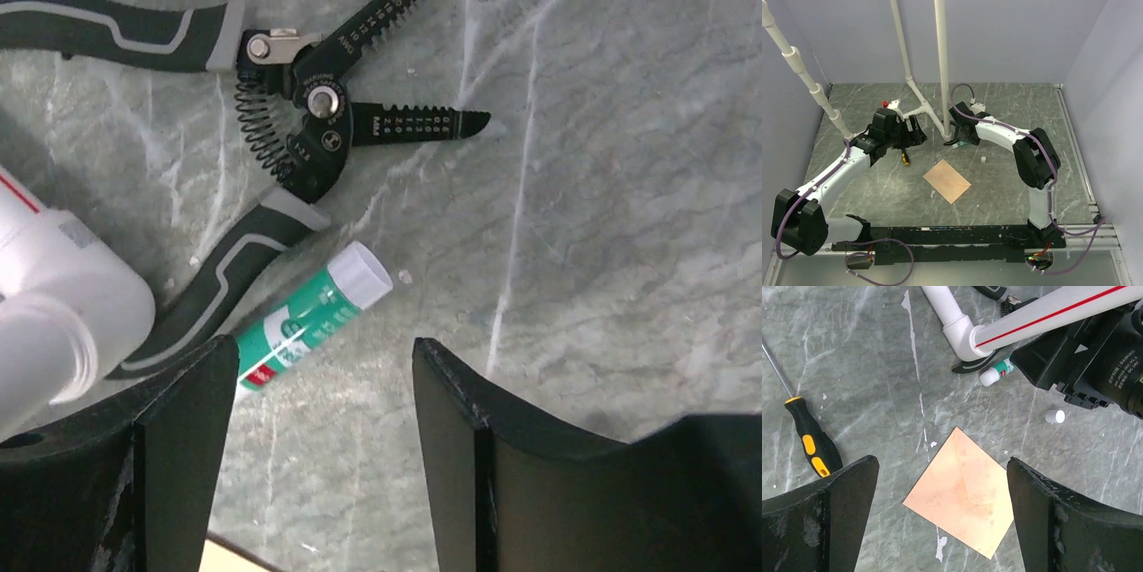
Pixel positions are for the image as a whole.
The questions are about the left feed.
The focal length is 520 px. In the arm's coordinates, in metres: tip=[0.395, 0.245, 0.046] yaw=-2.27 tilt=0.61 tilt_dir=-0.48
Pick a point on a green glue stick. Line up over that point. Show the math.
Green glue stick: pixel (313, 316)
Going straight down, the gripper lands at: (336, 326)
Offset right in the picture ≈ -0.007 m
Offset up in the picture ≈ 0.003 m
Picture right, in the arm's axes = (cos(yaw), sin(yaw)) = (cos(-2.27), sin(-2.27)) = (-0.644, -0.765)
Picture up, in the arm's axes = (-sin(yaw), cos(yaw)) = (0.765, -0.644)
Move = offset right * picture right + offset up * picture up = -0.007 * (-0.644, -0.765) + 0.003 * (0.765, -0.644) = (0.007, 0.003) m
Target = tip + move = (0.395, 0.245) + (0.007, 0.003) = (0.402, 0.248) m
Distance to move = sqrt(0.007^2 + 0.003^2) = 0.008 m
Lined up before the move (within 0.02 m)? 0.008 < 0.02, so yes
